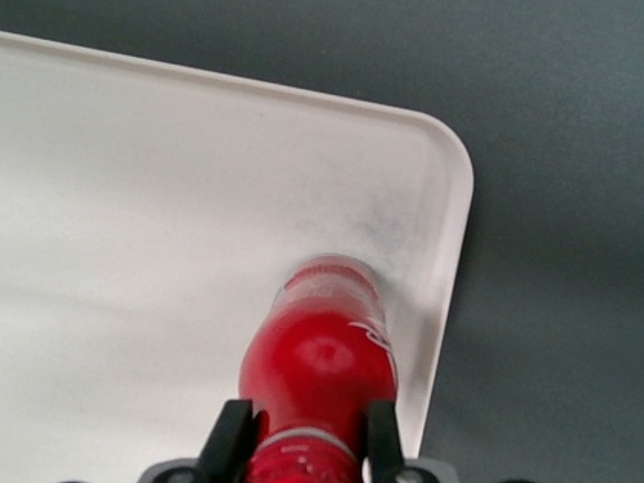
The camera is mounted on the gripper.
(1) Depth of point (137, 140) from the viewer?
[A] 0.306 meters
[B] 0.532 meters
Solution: A
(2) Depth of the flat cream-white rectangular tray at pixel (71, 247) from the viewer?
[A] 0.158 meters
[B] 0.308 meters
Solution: B
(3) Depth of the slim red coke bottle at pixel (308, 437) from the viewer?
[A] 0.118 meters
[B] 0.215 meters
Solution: A
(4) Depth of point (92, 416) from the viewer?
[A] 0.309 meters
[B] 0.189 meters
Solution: A
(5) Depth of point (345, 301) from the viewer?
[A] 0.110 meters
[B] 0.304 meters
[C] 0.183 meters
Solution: C
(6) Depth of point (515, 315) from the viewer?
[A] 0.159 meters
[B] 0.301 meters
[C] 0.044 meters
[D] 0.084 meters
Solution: B
